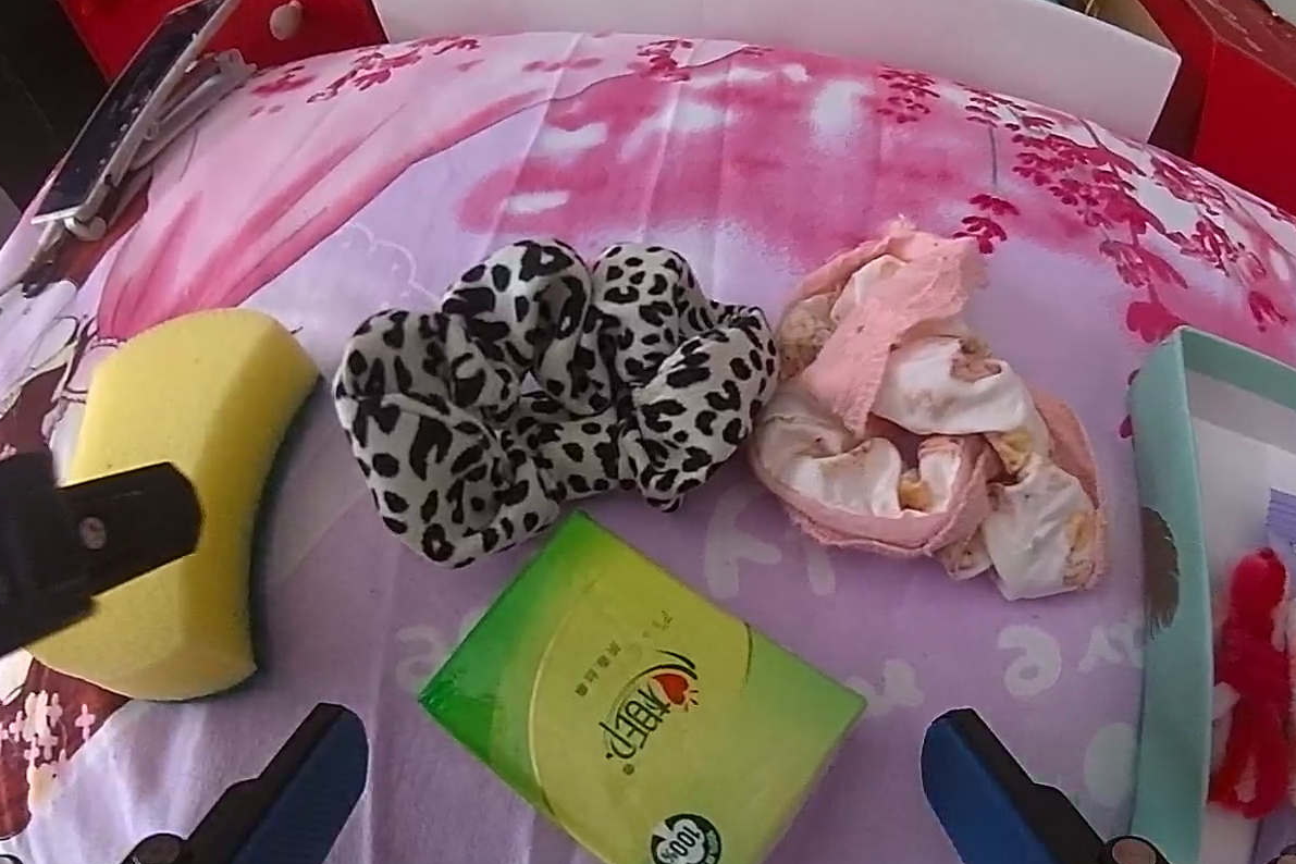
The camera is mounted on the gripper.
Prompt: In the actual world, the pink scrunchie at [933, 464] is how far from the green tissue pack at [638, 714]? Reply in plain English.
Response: Measured point to point, the pink scrunchie at [933, 464] and the green tissue pack are 7.0 centimeters apart.

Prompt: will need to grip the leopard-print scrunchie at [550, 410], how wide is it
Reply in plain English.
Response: Width-wise, the leopard-print scrunchie at [550, 410] comes in at 5.6 centimeters.

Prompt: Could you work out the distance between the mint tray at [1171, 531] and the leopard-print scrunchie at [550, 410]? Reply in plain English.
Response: A string stretched from the mint tray to the leopard-print scrunchie at [550, 410] would measure 14.0 centimeters.

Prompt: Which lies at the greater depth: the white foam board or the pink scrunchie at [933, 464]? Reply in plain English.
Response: Of the white foam board and the pink scrunchie at [933, 464], the one sitting further away is the white foam board.

